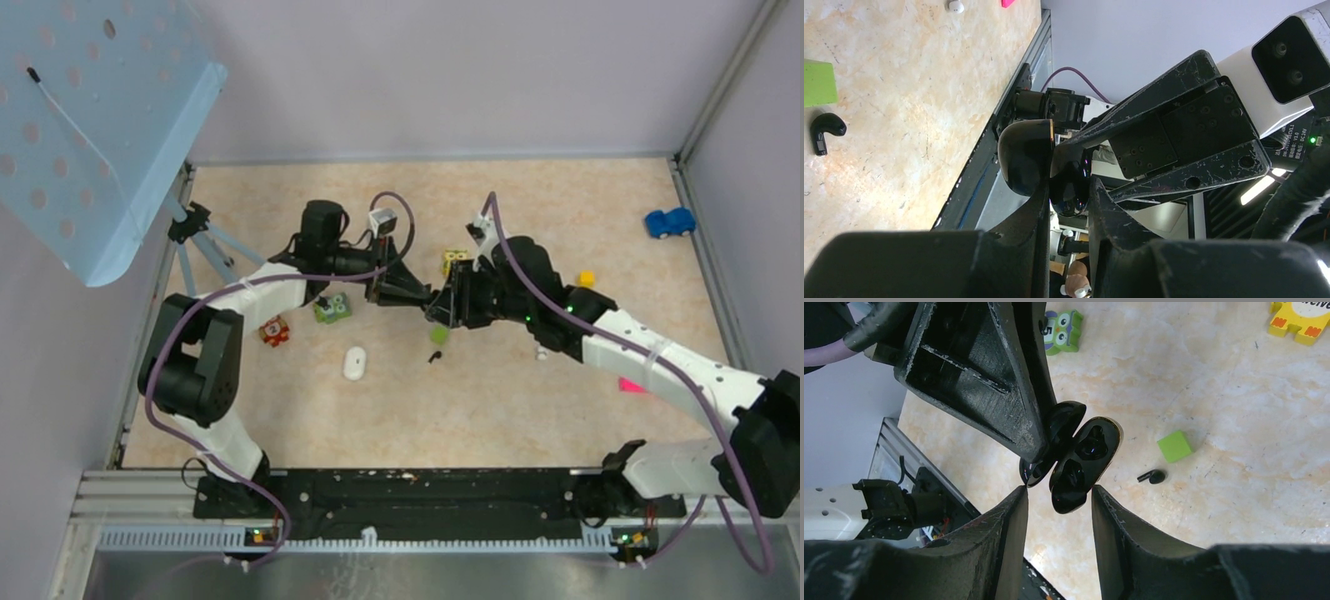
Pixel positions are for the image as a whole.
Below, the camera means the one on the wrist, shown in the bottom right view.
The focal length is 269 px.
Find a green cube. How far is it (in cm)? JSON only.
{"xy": [1175, 446], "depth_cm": 26.2}
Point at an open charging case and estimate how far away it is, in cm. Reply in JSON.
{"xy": [1079, 463], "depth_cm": 14.5}
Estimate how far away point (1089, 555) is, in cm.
33.9
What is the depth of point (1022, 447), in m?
0.130
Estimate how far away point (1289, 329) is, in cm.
22.6
